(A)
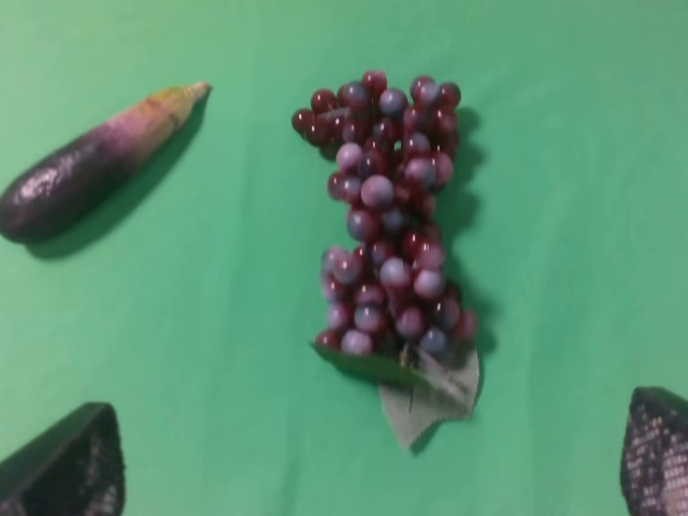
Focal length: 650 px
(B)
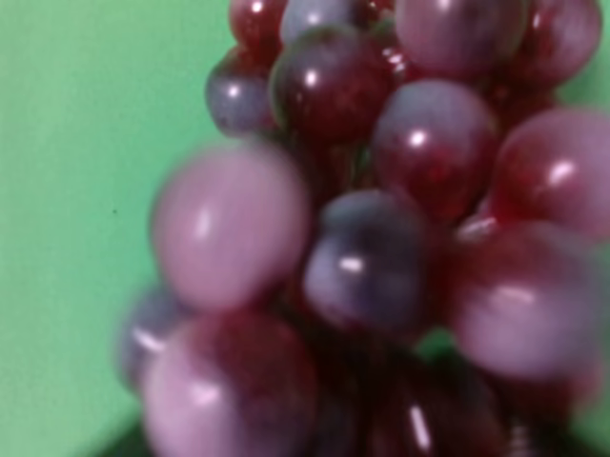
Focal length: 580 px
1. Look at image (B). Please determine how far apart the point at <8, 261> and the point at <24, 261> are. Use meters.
0.005 meters
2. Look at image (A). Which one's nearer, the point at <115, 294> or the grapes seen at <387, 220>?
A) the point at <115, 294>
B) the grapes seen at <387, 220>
B
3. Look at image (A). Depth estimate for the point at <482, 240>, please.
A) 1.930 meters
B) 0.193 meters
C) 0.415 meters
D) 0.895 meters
C
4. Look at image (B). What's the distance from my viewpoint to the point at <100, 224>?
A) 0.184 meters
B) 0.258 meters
A
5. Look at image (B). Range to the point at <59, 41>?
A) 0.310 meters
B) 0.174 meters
B
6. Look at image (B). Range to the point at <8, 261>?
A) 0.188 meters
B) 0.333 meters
A
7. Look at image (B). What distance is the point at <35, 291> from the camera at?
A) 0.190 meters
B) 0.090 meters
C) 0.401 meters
A
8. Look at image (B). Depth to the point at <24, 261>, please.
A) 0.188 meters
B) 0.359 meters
A
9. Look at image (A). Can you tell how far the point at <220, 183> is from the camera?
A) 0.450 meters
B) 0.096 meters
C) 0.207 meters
A
